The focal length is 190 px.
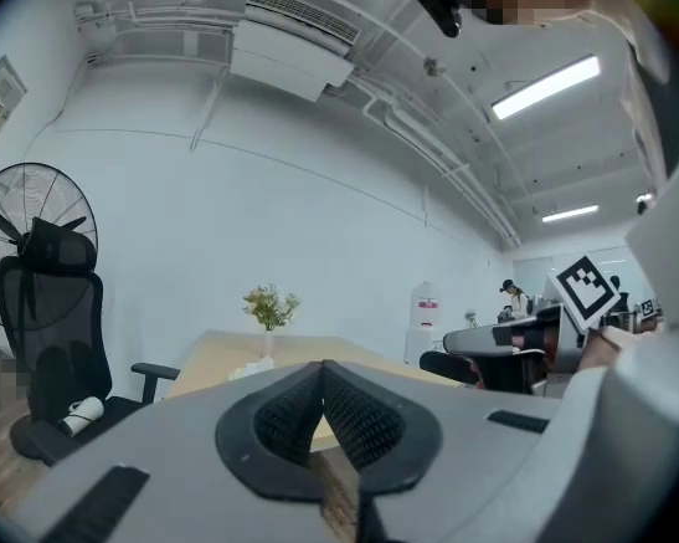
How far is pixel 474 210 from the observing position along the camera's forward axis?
3416 millimetres

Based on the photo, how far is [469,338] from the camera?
171 mm

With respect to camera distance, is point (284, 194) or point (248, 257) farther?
point (284, 194)

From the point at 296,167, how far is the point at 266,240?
2.339 feet

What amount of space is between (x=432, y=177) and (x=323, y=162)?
76.55 inches

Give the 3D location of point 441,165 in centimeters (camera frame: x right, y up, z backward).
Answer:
(127.5, 130.0, -201.9)

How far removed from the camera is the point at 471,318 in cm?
279.8

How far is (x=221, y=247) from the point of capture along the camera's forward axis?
1108mm

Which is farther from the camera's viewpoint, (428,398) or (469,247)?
(469,247)

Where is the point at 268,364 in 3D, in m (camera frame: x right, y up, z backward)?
(-0.209, -0.282, -0.501)

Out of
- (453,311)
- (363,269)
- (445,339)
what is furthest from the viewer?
(453,311)

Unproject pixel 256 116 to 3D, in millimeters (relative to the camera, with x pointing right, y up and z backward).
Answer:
(-713, 1403, -1296)

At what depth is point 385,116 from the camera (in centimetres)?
153.3

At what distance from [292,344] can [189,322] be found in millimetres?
687

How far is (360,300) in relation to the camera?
1647mm

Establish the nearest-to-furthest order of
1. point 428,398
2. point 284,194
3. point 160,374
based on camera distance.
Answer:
point 428,398 < point 160,374 < point 284,194

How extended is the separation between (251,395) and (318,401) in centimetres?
4.4

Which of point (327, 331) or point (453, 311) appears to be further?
point (453, 311)

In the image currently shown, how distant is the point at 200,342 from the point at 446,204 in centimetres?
341.0

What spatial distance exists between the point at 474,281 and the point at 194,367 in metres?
3.893

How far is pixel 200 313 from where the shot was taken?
99.6 cm

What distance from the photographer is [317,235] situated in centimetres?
148.8

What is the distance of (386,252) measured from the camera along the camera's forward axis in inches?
73.76
